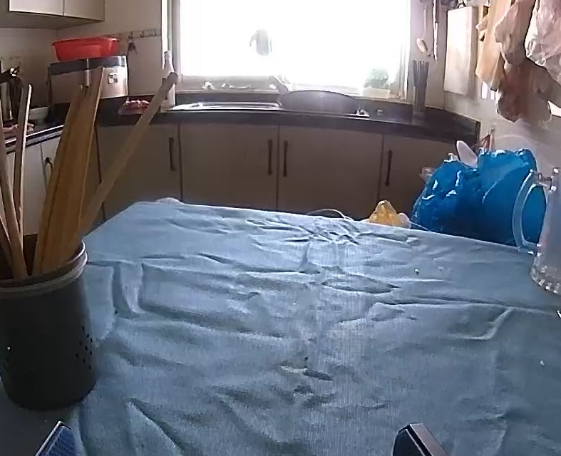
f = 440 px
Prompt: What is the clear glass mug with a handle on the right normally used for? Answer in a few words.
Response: Drinking beverages

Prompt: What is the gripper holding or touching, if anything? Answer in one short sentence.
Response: The gripper doesn't appear to be holding anything.

Prompt: For this image, determine the depth of pixel <276, 127>. (Unit: centimetres)
Response: 151.1

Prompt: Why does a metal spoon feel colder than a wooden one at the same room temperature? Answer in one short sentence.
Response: Metal conducts heat away from your hand faster than wood does.

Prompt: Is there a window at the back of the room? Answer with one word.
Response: Yes

Prompt: What distance is there between the blue cloth @ <311, 383> and pixel <276, 127>, in centimetres?
Response: 130.1

